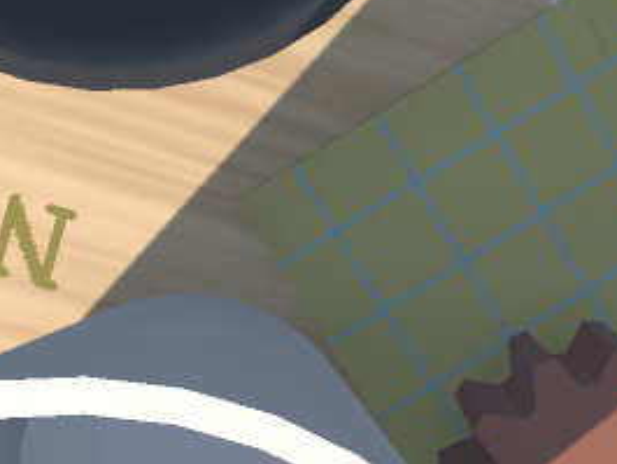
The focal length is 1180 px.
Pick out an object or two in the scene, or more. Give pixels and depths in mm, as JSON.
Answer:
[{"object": "gear", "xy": [576, 437], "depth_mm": 187}]

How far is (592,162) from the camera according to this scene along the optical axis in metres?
0.204

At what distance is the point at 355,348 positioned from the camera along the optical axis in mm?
208

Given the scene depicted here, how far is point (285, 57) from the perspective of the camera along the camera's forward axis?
0.204 m

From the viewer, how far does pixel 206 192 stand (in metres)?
0.207
